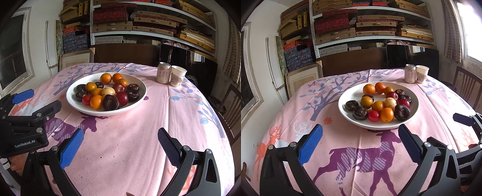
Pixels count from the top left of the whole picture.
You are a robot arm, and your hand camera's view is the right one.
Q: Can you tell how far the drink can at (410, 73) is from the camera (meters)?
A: Close to 0.398 m.
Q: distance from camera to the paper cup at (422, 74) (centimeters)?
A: I'd estimate 37.4 cm.
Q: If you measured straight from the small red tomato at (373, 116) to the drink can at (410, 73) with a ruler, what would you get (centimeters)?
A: roughly 32.2 cm
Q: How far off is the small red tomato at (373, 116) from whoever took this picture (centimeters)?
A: About 22.4 cm from the camera.
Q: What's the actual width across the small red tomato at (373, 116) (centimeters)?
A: It measures about 3.0 cm.
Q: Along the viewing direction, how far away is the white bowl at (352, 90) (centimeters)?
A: The white bowl at (352, 90) sits about 36.0 cm away.
